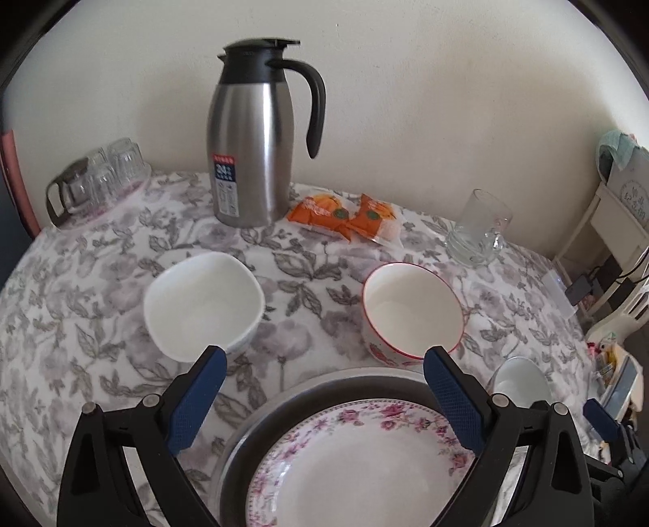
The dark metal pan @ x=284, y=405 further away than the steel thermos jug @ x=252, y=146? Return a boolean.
False

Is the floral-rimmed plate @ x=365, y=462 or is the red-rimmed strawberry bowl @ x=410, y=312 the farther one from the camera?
Probably the red-rimmed strawberry bowl.

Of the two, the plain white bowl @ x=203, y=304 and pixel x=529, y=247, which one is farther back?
Pixel x=529, y=247 sits farther back.

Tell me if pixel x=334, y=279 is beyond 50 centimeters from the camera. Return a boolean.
False

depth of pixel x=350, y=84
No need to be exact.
It's 33 centimeters away.

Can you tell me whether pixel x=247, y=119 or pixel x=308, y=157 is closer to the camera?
The closer one is pixel x=247, y=119.

